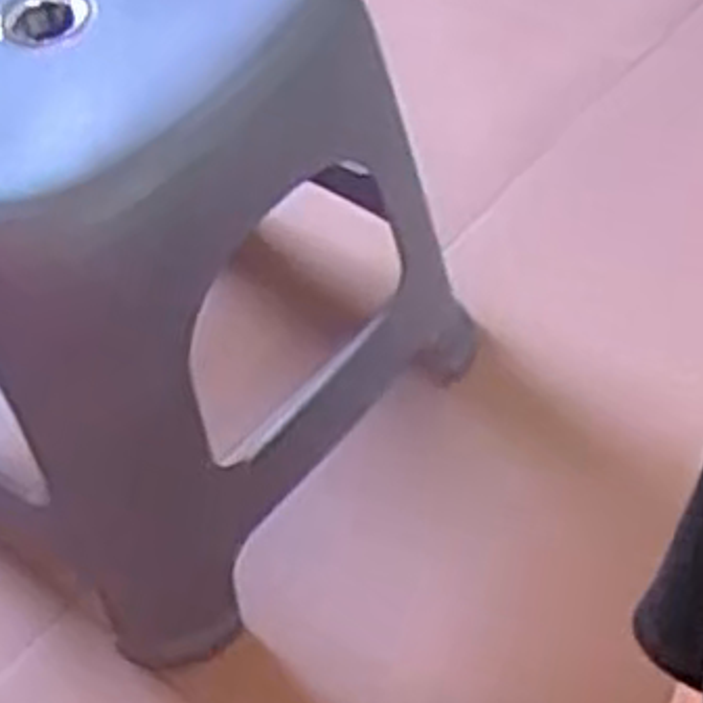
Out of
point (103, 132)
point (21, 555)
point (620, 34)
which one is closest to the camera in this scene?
point (103, 132)

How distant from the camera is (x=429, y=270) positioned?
763 mm

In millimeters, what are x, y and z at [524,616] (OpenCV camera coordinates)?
(109, 167, 856)

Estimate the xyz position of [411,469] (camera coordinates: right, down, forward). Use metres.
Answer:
(0.038, 0.075, 0.865)

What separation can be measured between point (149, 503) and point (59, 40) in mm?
234

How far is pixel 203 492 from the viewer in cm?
71.0

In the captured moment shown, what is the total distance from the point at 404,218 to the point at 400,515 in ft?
0.73

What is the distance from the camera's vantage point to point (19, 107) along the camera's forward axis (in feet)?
2.09

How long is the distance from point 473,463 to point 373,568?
96mm

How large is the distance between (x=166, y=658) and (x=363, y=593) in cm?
16.6

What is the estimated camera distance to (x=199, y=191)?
644 mm

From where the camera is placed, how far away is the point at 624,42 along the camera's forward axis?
112.7cm

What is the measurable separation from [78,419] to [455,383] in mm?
261

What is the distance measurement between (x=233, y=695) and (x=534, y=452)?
23.9cm

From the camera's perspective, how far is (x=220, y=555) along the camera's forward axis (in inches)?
28.57

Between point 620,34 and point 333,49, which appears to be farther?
point 620,34

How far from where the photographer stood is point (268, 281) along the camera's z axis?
0.93 metres

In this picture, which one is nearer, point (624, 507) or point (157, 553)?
point (157, 553)

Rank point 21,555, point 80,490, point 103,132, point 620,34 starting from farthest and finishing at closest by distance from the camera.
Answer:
point 620,34 > point 21,555 > point 80,490 > point 103,132

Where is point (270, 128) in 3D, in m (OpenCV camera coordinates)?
(-0.038, -0.106, 0.650)

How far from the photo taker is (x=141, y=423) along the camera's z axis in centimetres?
68.3

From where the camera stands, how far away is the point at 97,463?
687mm

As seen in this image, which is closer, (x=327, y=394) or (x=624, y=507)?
(x=327, y=394)
